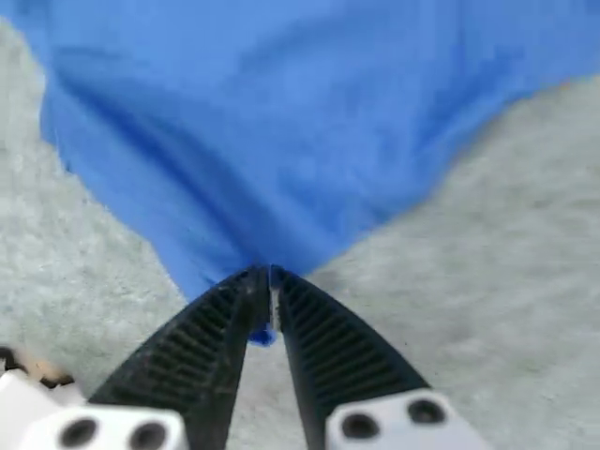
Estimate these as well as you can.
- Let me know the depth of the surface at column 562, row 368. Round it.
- 21 centimetres
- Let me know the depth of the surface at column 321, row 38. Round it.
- 14 centimetres
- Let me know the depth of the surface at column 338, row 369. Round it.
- 9 centimetres
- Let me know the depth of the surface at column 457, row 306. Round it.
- 19 centimetres
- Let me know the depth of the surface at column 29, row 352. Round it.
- 22 centimetres
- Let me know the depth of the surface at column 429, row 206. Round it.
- 17 centimetres
